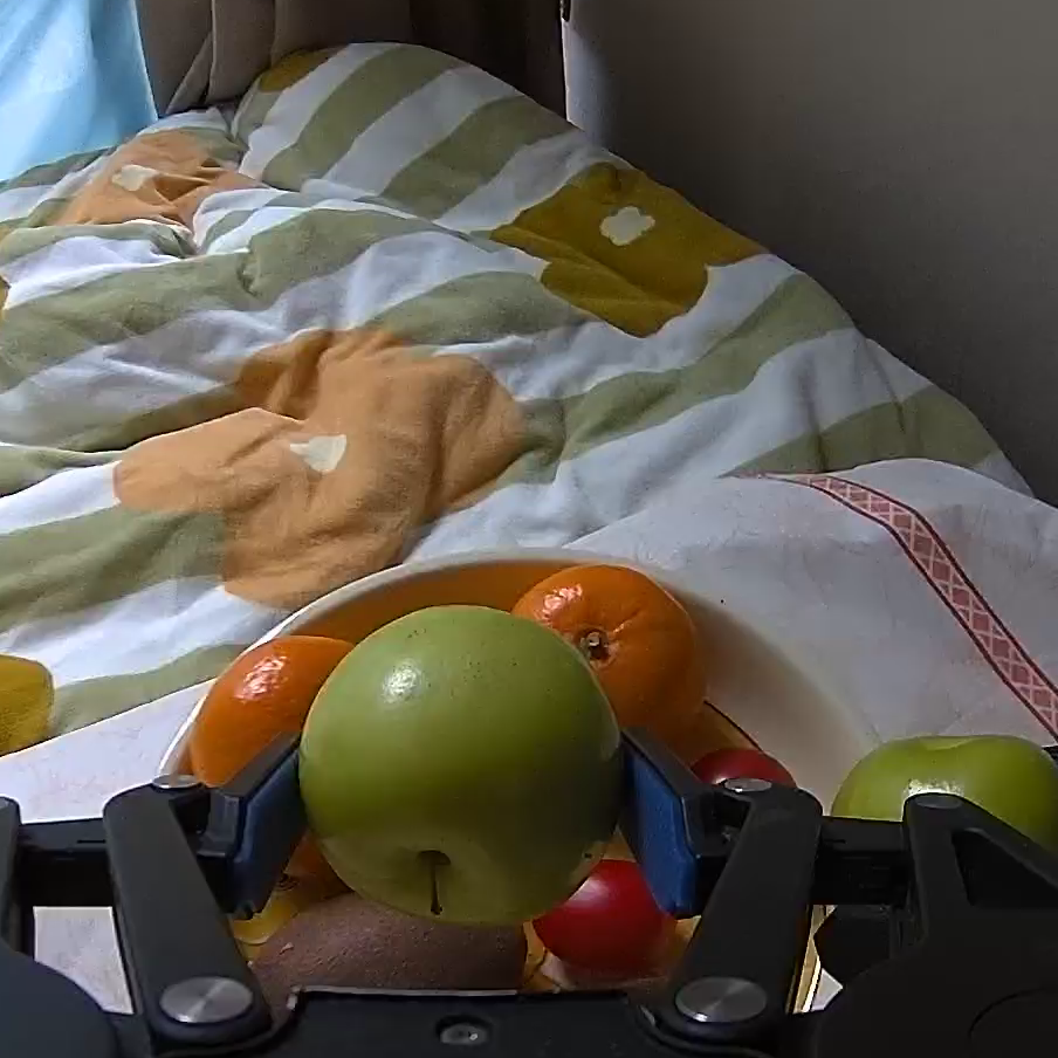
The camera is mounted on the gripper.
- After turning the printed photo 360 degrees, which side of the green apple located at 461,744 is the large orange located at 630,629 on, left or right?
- right
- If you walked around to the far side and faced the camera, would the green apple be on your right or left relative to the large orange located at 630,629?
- right
